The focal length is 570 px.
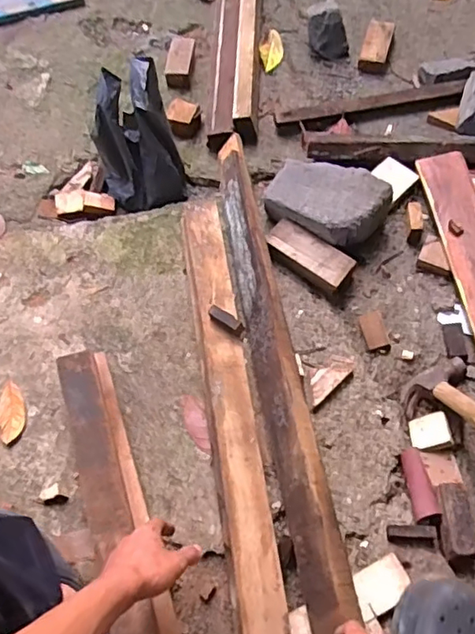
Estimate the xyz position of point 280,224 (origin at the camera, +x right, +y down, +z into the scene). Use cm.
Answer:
(7.6, -16.5, 101.0)

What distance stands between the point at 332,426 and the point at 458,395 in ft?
0.628

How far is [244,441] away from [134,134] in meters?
0.629

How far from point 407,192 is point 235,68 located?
460 mm

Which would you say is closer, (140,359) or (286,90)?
(140,359)

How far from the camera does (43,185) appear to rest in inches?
45.52

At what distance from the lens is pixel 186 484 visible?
2.757 feet

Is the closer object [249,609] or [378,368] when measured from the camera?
[249,609]

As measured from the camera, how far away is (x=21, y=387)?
3.072 feet

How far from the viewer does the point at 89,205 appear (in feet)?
3.661

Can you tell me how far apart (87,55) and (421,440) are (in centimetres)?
113.0

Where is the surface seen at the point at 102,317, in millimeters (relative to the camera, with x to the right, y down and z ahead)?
(-235, 2, 991)

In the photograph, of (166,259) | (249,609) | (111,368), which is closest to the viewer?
(249,609)

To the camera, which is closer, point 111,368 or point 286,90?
point 111,368

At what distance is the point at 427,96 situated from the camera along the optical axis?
115.6 centimetres

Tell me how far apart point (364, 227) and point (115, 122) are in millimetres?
493

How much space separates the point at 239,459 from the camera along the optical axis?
78.0 cm

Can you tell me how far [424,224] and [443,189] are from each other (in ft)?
0.232

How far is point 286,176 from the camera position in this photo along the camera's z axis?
3.356ft

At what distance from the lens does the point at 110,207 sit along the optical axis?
1121 millimetres

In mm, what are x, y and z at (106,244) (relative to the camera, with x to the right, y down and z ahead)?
(-245, -136, 1066)

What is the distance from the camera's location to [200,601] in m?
0.788

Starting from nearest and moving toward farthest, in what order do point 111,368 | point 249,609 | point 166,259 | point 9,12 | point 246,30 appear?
1. point 249,609
2. point 111,368
3. point 166,259
4. point 246,30
5. point 9,12
